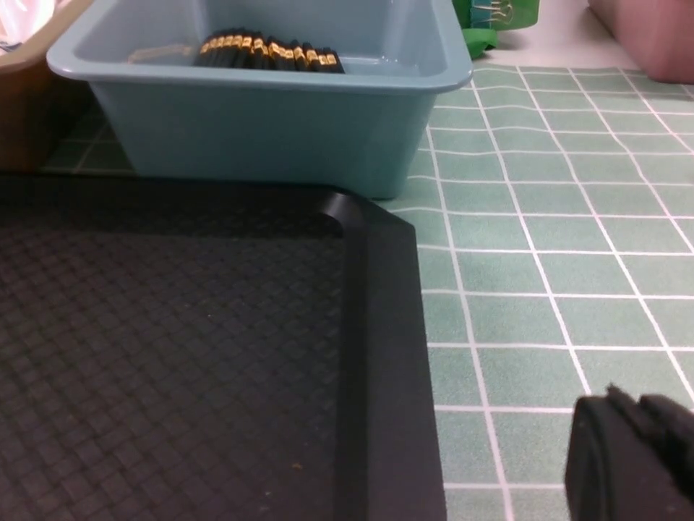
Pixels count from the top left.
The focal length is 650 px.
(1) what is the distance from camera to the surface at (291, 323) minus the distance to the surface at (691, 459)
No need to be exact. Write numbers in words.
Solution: two hundred thirty-five millimetres
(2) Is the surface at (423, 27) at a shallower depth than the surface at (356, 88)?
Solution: no
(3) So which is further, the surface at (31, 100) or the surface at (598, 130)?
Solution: the surface at (598, 130)
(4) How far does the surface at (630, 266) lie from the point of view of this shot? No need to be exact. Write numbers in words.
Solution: three hundred seventy millimetres
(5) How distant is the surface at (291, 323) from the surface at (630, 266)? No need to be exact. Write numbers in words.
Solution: one hundred ninety-eight millimetres
